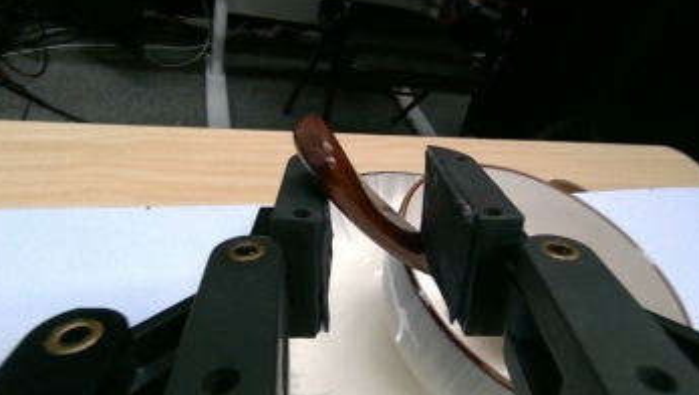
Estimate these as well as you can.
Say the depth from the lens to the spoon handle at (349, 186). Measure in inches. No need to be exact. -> 4 in
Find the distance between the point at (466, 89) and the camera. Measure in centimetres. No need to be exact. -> 111 cm
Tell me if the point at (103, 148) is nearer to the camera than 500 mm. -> yes
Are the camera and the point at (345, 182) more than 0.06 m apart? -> yes
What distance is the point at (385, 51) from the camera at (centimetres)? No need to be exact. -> 103 cm
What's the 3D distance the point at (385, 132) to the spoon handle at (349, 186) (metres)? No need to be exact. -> 1.46 m
